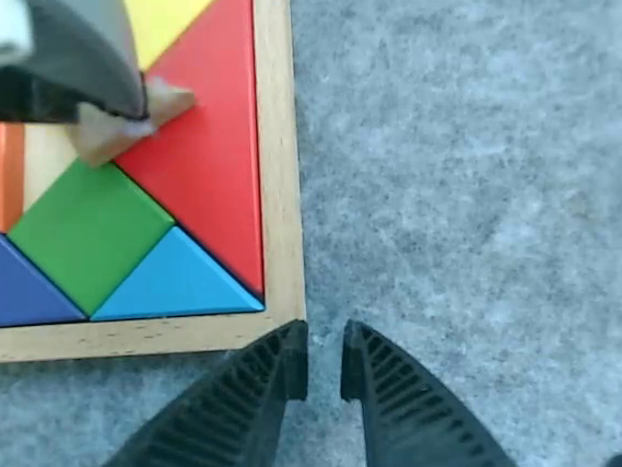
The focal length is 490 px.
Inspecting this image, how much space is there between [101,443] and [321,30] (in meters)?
0.138

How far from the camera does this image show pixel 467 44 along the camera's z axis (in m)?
0.145

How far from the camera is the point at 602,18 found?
140mm

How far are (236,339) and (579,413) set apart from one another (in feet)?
0.308

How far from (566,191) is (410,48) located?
0.062 meters

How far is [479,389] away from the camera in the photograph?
131 mm

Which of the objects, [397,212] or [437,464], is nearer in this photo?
[437,464]

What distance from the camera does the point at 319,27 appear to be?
154 mm

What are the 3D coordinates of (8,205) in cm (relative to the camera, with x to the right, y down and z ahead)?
(-8.8, -0.8, 14.9)

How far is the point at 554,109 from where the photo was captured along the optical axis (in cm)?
13.8

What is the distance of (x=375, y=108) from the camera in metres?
0.147

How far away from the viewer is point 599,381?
0.127 m

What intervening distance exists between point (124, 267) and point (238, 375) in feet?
0.190

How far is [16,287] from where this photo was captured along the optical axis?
146 millimetres

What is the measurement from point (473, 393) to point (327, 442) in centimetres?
4.2

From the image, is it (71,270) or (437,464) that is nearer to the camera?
(437,464)

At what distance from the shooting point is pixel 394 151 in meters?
0.144

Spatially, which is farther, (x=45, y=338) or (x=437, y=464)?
(x=45, y=338)

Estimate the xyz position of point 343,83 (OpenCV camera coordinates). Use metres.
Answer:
(0.010, -0.045, 0.149)

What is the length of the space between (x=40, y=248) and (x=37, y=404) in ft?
0.150

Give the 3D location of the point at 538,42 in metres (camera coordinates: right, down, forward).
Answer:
(0.066, -0.056, 0.142)
